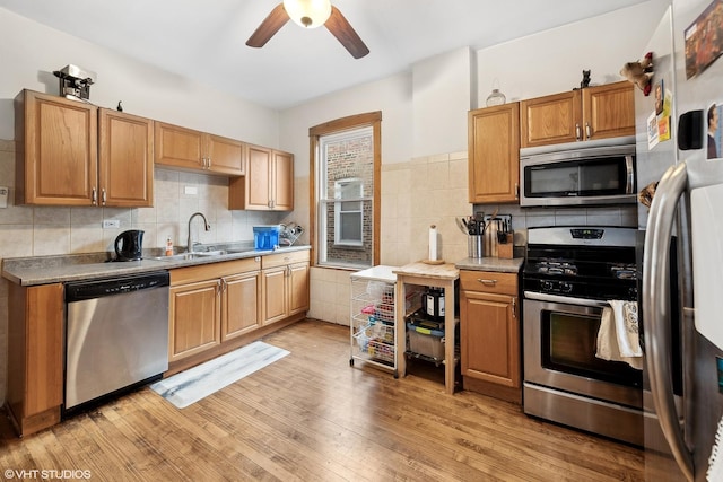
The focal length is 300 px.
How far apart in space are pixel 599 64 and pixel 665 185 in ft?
8.07

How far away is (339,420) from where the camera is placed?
1965mm

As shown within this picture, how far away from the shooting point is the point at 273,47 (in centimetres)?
273

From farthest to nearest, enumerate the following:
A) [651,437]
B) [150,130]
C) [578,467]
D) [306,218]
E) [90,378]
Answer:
1. [306,218]
2. [150,130]
3. [90,378]
4. [578,467]
5. [651,437]

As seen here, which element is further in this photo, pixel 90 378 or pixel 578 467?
pixel 90 378

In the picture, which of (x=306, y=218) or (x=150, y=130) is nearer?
(x=150, y=130)

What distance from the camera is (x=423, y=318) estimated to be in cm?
257

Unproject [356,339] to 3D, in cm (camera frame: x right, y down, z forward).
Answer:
(-5, 94, 289)

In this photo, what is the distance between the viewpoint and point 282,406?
2.11 m

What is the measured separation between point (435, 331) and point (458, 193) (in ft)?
4.12

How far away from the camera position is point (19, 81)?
2.23 meters

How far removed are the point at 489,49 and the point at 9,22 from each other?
3.77 metres

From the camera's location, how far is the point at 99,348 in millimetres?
2068

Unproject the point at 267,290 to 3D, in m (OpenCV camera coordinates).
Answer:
(-1.05, 0.55, 3.36)

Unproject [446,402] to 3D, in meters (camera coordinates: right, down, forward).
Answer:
(0.61, 1.15, 2.16)

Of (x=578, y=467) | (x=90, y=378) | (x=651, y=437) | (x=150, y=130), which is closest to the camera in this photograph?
(x=651, y=437)

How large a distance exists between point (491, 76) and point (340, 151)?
1865 mm

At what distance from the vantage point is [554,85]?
2510 mm

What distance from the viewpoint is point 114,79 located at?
8.93 ft

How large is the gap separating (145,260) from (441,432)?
273 centimetres

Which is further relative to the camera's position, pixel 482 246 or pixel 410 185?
pixel 410 185

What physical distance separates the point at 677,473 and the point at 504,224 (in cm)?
203

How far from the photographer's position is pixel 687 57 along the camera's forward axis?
2.27 ft
